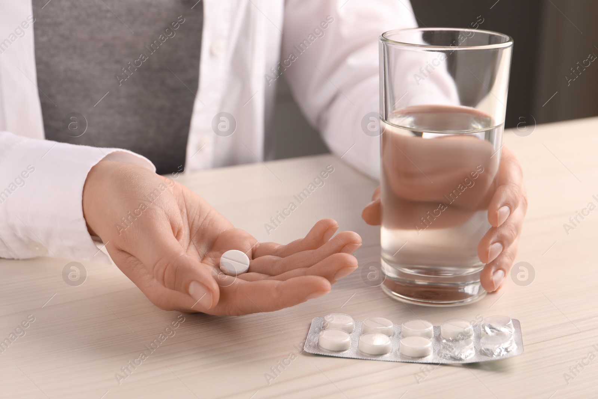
- depth of the spot at pixel (541, 258)
(Unit: centimeters)
- 47.3 centimeters
- depth from camera for the silver foil blister pack at pixel (436, 346)
(Unit: centimeters)
- 38.3 centimeters
- Give the 3D distance separating the glass rim at pixel (453, 48) and the blister pack of pills at pixel (414, 340). (Unit: centimeters)
- 14.3 centimeters
- Give me the range from the camera to the spot at pixel (446, 165). (Unit: centimeters)
- 40.6 centimeters
- Does the blister pack of pills at pixel (414, 340) appear closer to the camera than the spot at pixel (212, 247) in this picture? Yes or no?
- yes
- how far away is the glass of water at pixel (439, 157) from the camera in this shot
(Unit: centimeters)
- 40.6 centimeters
- Let me know the depth of the glass rim. (Unit: centimeters)
- 39.0 centimeters
- distance from camera to the spot at pixel (280, 208) in centimeters?
- 54.6 centimeters
